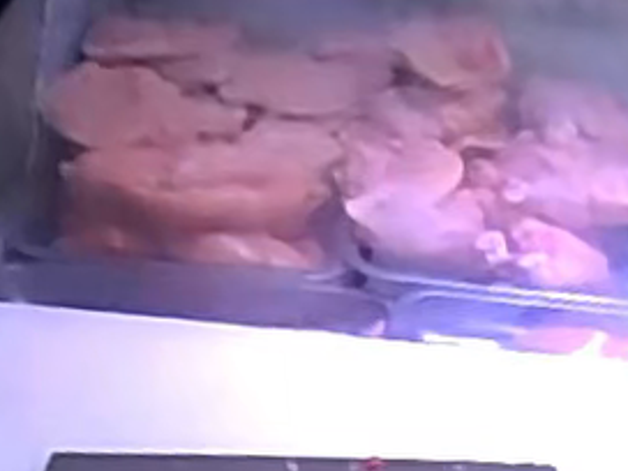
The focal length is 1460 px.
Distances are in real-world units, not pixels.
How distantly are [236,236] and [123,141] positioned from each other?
12.8 centimetres

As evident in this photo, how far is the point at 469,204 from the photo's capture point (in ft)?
4.082

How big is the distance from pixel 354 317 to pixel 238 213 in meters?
0.137

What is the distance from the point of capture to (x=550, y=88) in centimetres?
149.6

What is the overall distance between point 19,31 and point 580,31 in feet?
1.773

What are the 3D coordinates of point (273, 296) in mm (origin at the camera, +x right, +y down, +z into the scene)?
(-32, 49, 1164)

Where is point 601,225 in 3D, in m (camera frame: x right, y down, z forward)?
(0.251, -0.009, 1.273)

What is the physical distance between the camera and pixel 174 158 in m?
1.238

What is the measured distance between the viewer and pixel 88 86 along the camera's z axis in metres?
1.322

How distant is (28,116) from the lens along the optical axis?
136.5 cm

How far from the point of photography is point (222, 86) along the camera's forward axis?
1.361 m

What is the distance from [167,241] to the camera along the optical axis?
47.46 inches

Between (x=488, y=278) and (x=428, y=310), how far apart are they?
0.062 metres

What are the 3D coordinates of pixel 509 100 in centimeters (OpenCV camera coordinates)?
(18.8, -13.0, 141.4)

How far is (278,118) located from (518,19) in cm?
26.2

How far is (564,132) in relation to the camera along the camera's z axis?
4.437 feet

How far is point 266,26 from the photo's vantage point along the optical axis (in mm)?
1420
